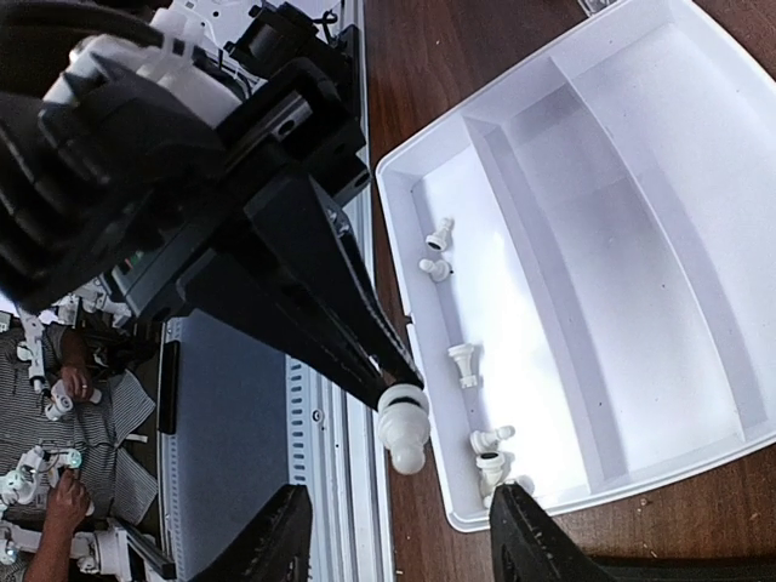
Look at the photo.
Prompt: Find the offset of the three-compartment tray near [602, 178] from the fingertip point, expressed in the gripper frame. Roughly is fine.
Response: Right: 13 cm, up: 6 cm and forward: 18 cm.

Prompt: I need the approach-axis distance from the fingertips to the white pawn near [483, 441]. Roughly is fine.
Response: 12 cm.

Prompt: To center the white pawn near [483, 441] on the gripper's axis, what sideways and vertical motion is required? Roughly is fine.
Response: Right: 5 cm and down: 10 cm.

